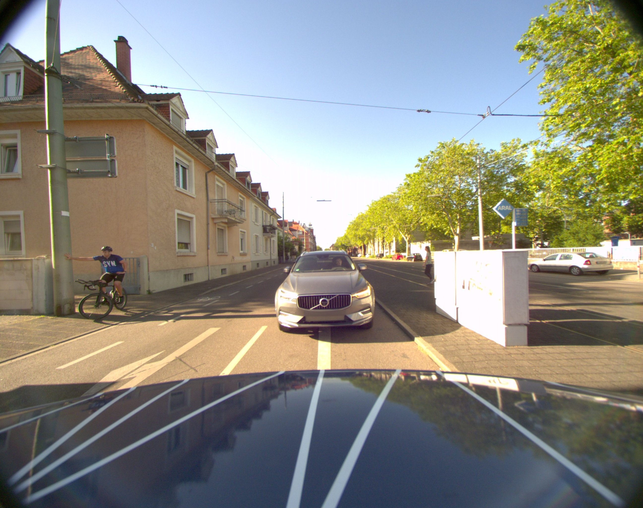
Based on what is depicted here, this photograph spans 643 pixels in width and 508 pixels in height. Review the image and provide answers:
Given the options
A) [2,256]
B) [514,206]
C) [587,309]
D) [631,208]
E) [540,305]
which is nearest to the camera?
[587,309]

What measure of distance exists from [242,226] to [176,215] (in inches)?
348

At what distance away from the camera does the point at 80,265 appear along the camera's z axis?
6.14 m

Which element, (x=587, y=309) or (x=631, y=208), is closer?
(x=587, y=309)

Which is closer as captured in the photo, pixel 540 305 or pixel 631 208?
pixel 540 305

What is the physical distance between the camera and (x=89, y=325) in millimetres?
5646

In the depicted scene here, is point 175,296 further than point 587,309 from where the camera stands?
Yes

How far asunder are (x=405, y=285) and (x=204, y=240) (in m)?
11.7

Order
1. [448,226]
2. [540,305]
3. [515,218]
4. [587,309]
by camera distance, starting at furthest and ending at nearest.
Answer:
[448,226] → [515,218] → [540,305] → [587,309]

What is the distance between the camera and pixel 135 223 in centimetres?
922

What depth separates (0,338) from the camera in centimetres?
473

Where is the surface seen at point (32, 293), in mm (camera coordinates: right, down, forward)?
(-7425, 948, 5783)

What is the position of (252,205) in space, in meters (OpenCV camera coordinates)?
(-7.10, -5.21, 22.88)

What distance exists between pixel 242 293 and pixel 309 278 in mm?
6347

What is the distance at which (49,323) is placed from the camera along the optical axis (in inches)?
224

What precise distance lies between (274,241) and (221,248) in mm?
16817

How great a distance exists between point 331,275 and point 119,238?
9.17m

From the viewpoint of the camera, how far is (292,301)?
3905 millimetres

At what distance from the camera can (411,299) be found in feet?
24.5

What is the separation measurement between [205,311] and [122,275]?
2.48 metres

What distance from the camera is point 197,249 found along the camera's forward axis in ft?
42.3

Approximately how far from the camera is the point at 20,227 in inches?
368

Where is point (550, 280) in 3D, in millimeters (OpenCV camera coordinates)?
(11805, 1248, 11722)
